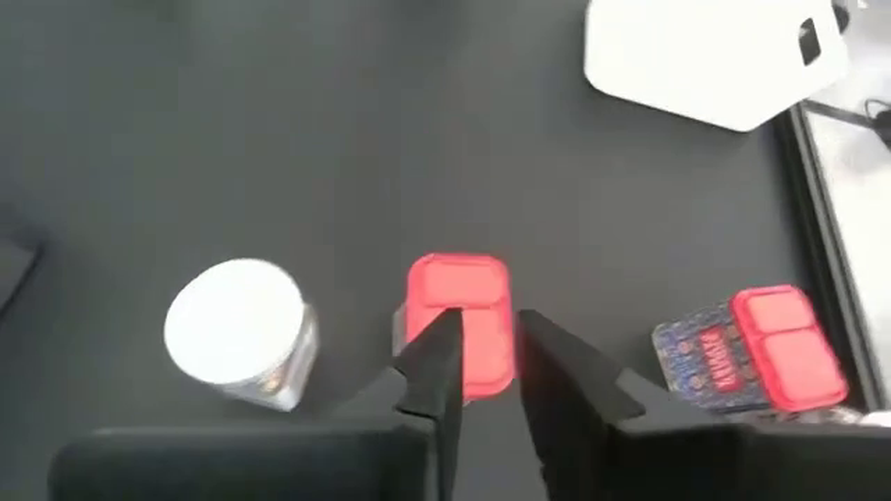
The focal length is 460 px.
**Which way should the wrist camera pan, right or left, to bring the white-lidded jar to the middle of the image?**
left

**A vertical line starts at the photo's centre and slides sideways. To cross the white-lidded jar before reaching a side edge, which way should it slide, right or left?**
left

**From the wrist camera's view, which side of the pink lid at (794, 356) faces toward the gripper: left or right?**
left

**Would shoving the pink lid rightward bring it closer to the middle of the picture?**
no

